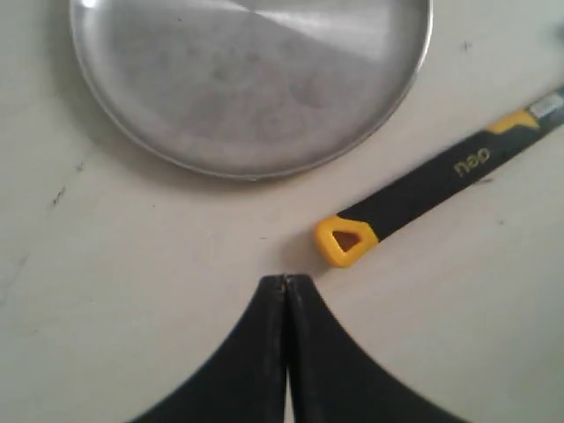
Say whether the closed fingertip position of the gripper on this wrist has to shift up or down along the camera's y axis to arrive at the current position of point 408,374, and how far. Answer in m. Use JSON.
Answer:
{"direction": "down", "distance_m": 0.096}

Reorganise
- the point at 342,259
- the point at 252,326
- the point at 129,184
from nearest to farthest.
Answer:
the point at 252,326 < the point at 342,259 < the point at 129,184

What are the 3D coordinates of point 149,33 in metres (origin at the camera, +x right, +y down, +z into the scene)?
(-0.099, -0.119, 0.330)

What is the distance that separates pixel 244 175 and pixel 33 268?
0.164 metres

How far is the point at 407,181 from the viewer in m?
0.307

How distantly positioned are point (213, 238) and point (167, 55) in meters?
0.142

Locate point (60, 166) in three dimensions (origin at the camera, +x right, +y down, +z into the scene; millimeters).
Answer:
(-161, -18, 319)

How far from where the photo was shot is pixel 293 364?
0.096 meters

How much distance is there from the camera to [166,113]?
0.323 m

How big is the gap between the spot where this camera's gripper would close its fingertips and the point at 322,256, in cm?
19.8

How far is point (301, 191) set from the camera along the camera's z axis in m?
0.320

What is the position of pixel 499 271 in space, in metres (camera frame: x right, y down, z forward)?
(0.157, 0.057, 0.315)

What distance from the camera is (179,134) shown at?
0.320m

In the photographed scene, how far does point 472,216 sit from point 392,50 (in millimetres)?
136

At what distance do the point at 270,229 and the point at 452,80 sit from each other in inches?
7.02

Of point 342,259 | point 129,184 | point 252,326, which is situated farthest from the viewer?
point 129,184

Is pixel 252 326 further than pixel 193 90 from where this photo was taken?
No

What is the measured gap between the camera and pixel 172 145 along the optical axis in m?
0.315

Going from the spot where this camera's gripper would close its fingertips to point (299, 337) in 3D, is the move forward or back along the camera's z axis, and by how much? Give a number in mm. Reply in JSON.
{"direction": "back", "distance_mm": 34}

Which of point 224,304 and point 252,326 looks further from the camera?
point 224,304

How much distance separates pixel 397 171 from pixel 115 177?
0.679 ft

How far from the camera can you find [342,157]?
323 millimetres

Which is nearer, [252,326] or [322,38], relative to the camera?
[252,326]

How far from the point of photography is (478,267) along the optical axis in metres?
0.315

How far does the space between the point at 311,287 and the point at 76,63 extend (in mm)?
298

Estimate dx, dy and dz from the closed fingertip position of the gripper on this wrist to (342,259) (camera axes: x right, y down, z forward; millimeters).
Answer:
(40, 14, 172)

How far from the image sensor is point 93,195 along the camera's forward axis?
0.317m
